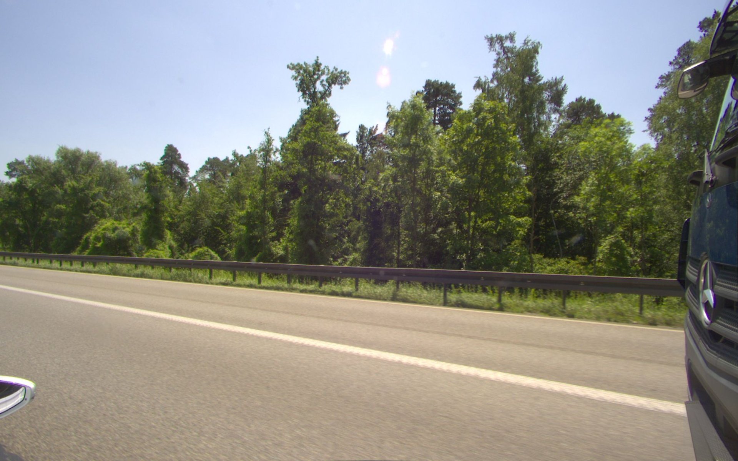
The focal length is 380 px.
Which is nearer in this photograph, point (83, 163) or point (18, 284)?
point (18, 284)

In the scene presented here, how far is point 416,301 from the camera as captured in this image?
9.27m

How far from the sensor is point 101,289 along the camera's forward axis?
11595mm

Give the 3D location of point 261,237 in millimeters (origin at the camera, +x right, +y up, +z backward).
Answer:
(-8549, -46, -29866)

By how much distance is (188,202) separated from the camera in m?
48.8

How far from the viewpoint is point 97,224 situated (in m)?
41.0

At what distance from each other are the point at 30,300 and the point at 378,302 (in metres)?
8.66

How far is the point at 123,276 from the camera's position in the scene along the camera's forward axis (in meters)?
15.4

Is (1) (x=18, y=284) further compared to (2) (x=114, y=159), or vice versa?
(2) (x=114, y=159)

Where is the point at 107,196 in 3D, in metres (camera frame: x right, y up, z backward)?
(-33.29, 5.04, -47.97)

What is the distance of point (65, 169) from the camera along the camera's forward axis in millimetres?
44649

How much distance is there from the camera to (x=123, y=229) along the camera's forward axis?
35.2 metres

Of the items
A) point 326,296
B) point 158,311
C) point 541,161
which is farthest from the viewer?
point 541,161

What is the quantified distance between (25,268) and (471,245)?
77.6 feet

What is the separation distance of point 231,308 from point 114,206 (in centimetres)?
5225

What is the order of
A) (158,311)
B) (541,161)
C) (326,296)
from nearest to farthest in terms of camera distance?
1. (158,311)
2. (326,296)
3. (541,161)

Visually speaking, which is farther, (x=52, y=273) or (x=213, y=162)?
(x=213, y=162)

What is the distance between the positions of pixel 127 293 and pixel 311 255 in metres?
14.7

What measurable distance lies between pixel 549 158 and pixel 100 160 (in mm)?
51546

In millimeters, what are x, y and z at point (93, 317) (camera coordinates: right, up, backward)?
(-5389, -1502, -7370)

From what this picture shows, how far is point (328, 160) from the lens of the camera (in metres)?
24.9

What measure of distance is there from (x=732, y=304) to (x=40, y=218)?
225 ft

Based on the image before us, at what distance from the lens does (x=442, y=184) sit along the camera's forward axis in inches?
745
